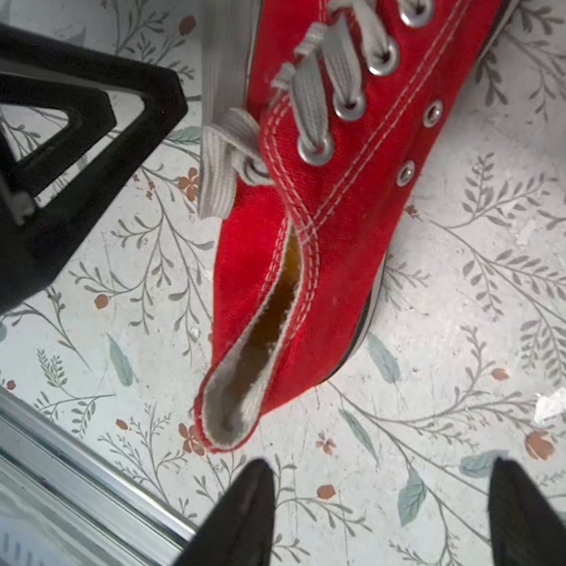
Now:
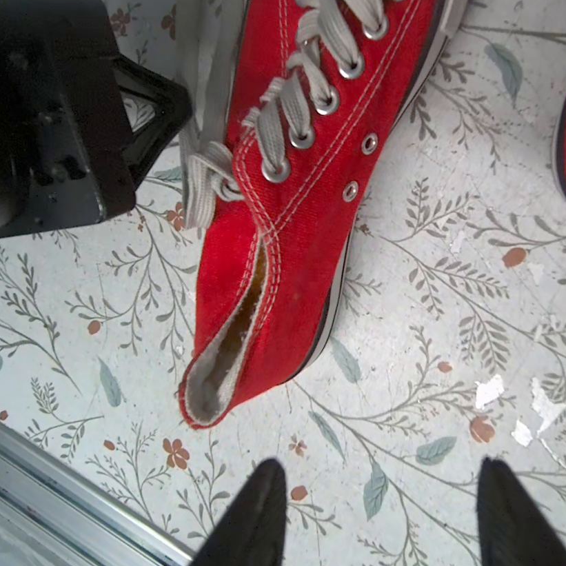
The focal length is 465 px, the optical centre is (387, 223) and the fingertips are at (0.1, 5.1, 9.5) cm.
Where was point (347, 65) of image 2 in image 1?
[412, 8]
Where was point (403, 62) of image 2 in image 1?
[483, 5]
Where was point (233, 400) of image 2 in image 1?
[258, 418]
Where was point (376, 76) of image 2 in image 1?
[449, 24]
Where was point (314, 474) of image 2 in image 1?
[344, 474]
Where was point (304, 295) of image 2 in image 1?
[343, 298]
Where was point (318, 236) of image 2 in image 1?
[364, 230]
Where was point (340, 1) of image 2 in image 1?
out of view
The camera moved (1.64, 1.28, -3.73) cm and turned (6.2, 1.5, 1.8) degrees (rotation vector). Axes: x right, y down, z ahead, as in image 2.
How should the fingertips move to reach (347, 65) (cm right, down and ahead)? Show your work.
In image 1: (412, 8)
Lens distortion: small
Without the rotation = (412, 8) rotated by (-6.2, -1.5, -1.8) degrees = (393, 66)
Parallax in x = 393 - 347 = 46 px
Pixels from centre = 393 - 387 = 6 px
Depth = (focal length * move right - pixels from centre * move ahead) / parallax = (465 * 1.64 - 6 * (-3.73)) / 46 = (762.6 - (-22.38)) / 46 = 784.98 / 46 = 17.1 cm
Right of the camera: about -1.4 cm
Down from the camera: about -5.4 cm
Offset = (right, down, depth) - fingertips = (-1.4, -5.4, 17.1) - (0.1, 5.1, 9.5) = (-1.5, -10.5, 7.6) cm
If I closed now, would that point be between the fingertips? no
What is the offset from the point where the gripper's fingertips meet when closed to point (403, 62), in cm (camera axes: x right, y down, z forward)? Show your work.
In image 1: (483, 5)
Lens distortion: small
Without the rotation = (483, 5) rotated by (-6.2, -1.5, -1.8) degrees = (461, 62)
Parallax in x = 461 - 403 = 58 px
Pixels from centre = 461 - 387 = 74 px
Depth = (focal length * move right - pixels from centre * move ahead) / parallax = (465 * 1.64 - 74 * (-3.73)) / 58 = (762.6 - (-276.02)) / 58 = 1038.62 / 58 = 17.9 cm
Right of the camera: about 0.6 cm
Down from the camera: about -5.8 cm
Offset = (right, down, depth) - fingertips = (0.6, -5.8, 17.9) - (0.1, 5.1, 9.5) = (0.5, -10.9, 8.4) cm
If I closed now, would that point be between the fingertips? no
